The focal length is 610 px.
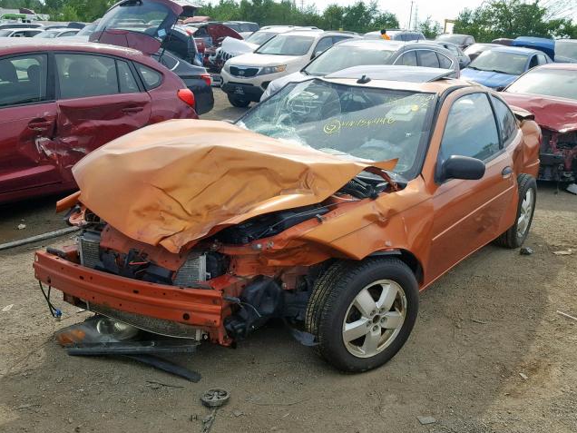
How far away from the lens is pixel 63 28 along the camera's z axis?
72.2 feet

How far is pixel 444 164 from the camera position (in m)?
3.96

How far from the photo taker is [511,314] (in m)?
4.43

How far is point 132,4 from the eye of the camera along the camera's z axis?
881 centimetres

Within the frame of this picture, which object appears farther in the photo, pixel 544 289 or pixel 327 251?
pixel 544 289

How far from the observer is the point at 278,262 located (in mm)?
3189

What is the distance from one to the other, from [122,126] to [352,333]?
3970mm

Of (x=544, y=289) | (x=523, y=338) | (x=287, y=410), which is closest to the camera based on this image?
(x=287, y=410)

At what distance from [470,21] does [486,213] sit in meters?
40.0

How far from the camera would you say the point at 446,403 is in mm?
3329

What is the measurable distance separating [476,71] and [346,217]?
38.1 ft

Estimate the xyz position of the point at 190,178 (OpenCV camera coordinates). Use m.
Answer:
(-0.55, -0.21, 3.43)

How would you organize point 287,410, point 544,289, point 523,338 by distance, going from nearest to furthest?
point 287,410, point 523,338, point 544,289

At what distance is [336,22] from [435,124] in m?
41.9

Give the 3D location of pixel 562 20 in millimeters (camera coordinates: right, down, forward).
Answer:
(15959, -11433, 35758)

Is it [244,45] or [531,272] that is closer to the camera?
[531,272]

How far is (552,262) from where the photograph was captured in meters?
5.45

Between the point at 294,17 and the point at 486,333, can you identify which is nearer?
the point at 486,333

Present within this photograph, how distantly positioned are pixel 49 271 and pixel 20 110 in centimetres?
268

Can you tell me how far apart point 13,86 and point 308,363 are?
3.98 m

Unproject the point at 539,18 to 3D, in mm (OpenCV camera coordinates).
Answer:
(14828, -11690, 36227)

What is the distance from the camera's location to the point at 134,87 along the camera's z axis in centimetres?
663

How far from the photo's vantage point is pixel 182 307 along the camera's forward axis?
307 cm
